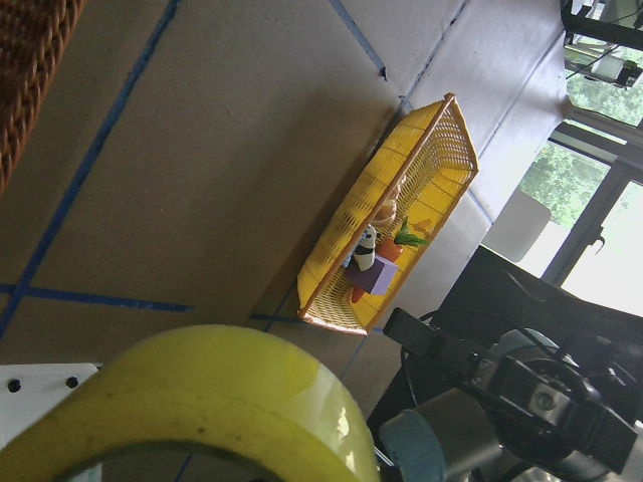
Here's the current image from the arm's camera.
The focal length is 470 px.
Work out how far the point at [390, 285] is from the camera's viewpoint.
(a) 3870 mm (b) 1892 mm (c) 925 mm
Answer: (c) 925 mm
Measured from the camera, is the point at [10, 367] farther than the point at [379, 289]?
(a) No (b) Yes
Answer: (a) No
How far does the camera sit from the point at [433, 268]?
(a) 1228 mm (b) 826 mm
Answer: (a) 1228 mm
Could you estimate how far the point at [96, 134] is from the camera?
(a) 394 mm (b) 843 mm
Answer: (a) 394 mm
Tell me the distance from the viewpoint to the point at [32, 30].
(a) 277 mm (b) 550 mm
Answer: (a) 277 mm
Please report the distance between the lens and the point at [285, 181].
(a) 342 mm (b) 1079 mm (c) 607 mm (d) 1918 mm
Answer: (c) 607 mm
